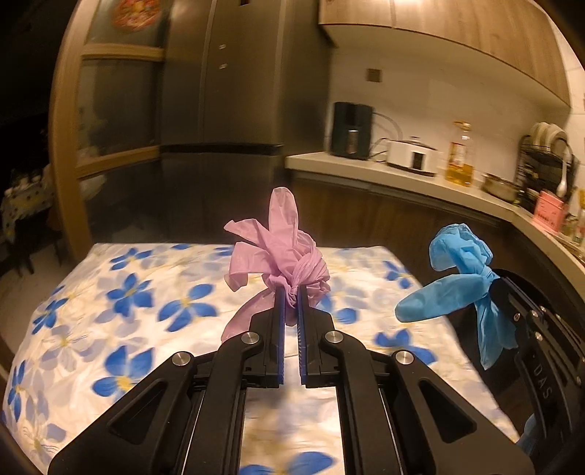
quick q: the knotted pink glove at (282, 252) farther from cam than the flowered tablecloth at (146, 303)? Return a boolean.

False

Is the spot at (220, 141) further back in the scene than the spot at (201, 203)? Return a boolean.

False

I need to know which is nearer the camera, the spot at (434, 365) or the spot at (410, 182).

spot at (434, 365)

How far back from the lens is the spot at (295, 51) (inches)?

27.0

